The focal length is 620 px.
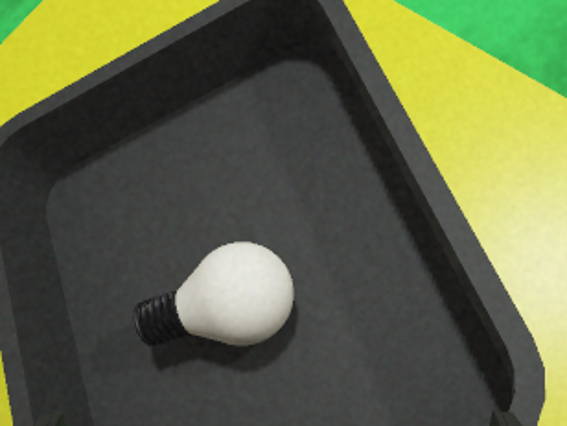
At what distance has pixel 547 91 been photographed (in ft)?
0.759

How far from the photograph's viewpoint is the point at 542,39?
0.242 metres

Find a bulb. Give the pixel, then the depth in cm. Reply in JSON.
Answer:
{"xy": [223, 299], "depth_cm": 19.9}

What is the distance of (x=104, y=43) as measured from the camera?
31.3cm

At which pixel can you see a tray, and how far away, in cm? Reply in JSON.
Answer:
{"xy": [280, 408], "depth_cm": 21.5}

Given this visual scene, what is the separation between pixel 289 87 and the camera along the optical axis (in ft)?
0.868

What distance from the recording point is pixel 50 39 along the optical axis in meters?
0.326

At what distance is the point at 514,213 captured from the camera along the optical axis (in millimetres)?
218

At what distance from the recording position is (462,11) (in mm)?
258

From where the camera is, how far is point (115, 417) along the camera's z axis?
0.233 meters
